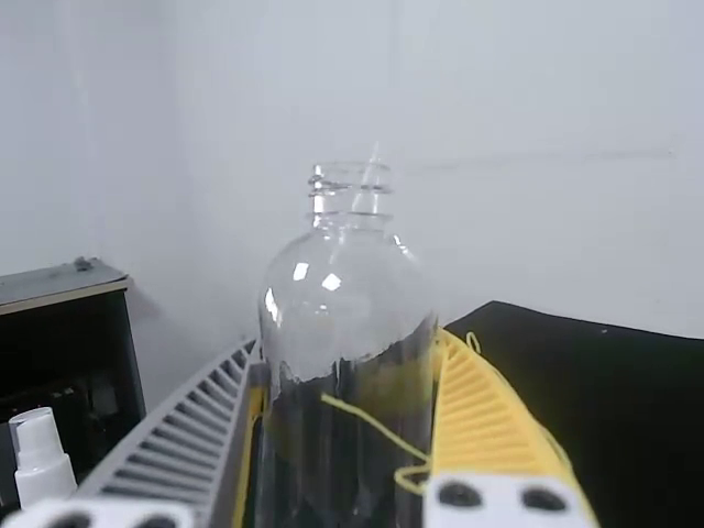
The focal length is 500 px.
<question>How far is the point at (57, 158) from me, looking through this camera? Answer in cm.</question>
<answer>107 centimetres</answer>
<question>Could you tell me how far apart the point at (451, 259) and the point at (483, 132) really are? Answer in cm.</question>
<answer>14 centimetres</answer>
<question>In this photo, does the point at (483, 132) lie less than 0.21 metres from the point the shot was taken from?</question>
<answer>no</answer>
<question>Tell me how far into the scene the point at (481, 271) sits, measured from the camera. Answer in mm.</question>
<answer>549 millimetres</answer>
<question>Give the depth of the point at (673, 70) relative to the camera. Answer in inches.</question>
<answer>15 inches</answer>
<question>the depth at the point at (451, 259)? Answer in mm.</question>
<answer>573 millimetres</answer>
